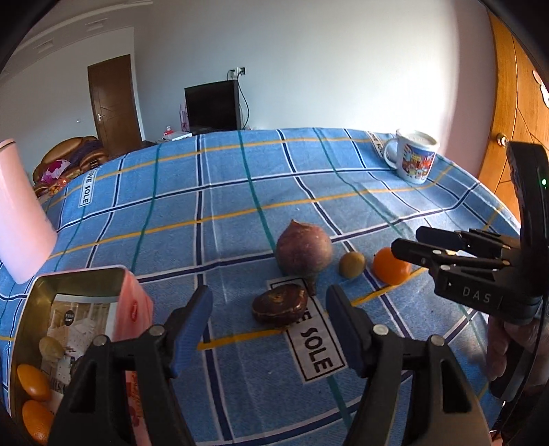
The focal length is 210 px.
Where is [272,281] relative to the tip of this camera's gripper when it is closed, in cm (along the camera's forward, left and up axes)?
(5.3, -0.4, -0.6)

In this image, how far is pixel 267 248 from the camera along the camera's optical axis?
8.44 inches

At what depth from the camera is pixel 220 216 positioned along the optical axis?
256 millimetres

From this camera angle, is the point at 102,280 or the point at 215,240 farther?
the point at 215,240

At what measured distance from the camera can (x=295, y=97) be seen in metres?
1.168

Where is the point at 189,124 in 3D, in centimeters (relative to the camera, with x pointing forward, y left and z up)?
(181.3, 80.6, 111.9)

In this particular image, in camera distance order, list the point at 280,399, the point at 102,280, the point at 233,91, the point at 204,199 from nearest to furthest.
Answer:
the point at 280,399, the point at 102,280, the point at 204,199, the point at 233,91

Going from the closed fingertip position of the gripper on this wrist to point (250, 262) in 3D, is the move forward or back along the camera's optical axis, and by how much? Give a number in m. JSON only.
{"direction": "forward", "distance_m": 0.069}

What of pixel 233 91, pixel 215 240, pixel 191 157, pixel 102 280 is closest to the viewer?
pixel 102 280

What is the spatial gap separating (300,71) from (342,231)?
1.311 metres

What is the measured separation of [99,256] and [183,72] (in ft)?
8.262

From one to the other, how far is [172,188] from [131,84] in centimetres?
435.2

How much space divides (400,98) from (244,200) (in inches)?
42.92

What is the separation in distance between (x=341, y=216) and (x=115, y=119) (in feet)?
14.464

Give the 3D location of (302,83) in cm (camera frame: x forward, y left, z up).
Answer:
(107.1, -21.6, 96.7)

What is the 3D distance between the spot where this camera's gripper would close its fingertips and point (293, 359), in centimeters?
5.7

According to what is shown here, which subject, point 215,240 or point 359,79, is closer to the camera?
point 215,240

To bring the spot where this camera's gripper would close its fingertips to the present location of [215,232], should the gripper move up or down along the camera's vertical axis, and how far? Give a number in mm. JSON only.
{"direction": "up", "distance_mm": 37}

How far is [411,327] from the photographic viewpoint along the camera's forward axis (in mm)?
138

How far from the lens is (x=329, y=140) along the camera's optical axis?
379mm

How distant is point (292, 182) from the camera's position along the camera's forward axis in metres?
0.323

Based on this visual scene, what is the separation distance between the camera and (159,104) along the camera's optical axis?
94.54 inches

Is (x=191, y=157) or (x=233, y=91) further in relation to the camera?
(x=233, y=91)

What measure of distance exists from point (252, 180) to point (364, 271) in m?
0.214

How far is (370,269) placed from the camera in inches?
7.48

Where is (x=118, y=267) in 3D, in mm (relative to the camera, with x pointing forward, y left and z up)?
(131, 116, -25)

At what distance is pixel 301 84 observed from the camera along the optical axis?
108.5 cm
